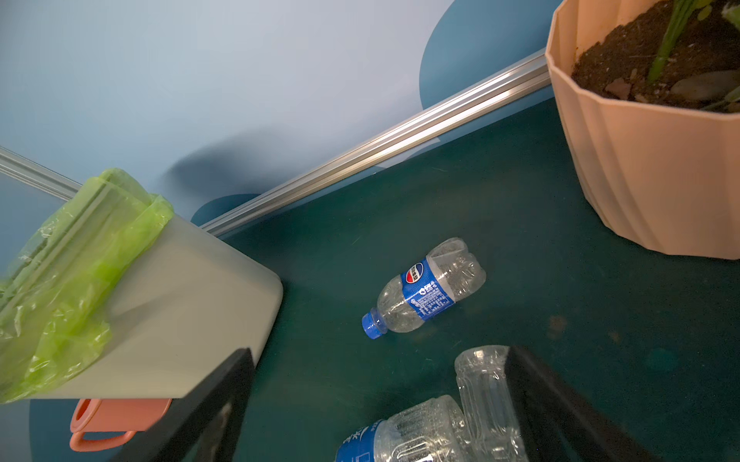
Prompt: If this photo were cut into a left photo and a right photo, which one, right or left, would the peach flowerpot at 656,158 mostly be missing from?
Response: Left

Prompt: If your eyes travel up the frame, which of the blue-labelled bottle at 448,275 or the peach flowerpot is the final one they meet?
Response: The peach flowerpot

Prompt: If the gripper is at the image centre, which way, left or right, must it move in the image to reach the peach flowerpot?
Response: Right

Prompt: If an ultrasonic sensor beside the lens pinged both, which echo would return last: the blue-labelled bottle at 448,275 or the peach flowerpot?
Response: The blue-labelled bottle

